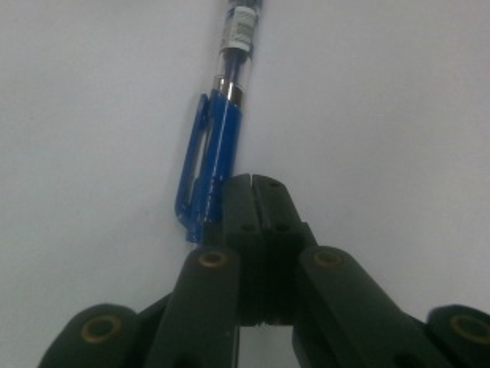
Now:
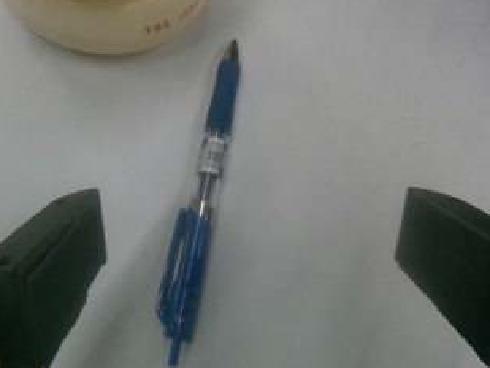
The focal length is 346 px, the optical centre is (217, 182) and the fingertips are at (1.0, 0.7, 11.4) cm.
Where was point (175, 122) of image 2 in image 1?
[191, 1]
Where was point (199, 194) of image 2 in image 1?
[225, 75]
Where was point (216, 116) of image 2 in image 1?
out of view
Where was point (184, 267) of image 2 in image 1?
[210, 160]
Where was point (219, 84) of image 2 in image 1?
out of view
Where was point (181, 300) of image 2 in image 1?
[206, 198]
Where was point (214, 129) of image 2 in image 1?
out of view
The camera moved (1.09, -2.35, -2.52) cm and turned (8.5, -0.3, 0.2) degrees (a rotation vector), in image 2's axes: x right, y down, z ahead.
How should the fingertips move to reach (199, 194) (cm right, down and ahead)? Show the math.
In image 1: (225, 75)
Lens distortion: small
Without the rotation = (225, 75) rotated by (-8.5, 0.3, -0.2) degrees = (226, 129)
Disparity in y = 129 - 194 = -65 px
Pixels from centre = 129 - 182 = -53 px
Depth = (focal length · move down - pixels from centre · move ahead) / disparity = (346 · (-2.35) - (-53) · (-2.52)) / (-65) = (-813.1 - 133.56) / (-65) = -946.66 / (-65) = 14.6 cm
Right of the camera = (x - centre x) · depth / focal length = (199 - 217) · 14.6 / 346 = -0.8 cm
Down from the camera = (y - centre y) · depth / focal length = (194 - 182) · 14.6 / 346 = 0.5 cm
Offset = (right, down, depth) - fingertips = (-0.8, 0.5, 14.6) - (1.0, 0.7, 11.4) = (-1.8, -0.2, 3.2) cm
Between the fingers? no
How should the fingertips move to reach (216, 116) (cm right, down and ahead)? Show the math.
In image 1: out of view, so can't triangulate
Depth by eye ≈ 15.7 cm
Right of the camera = (x - centre x) · depth / focal length = (216 - 217) · 15.7 / 346 = 0.0 cm
Down from the camera = (y - centre y) · depth / focal length = (116 - 182) · 15.7 / 346 = -3.0 cm
Offset = (right, down, depth) - fingertips = (0.0, -3.0, 15.7) - (1.0, 0.7, 11.4) = (-1.0, -3.7, 4.3) cm
Between the fingers? no
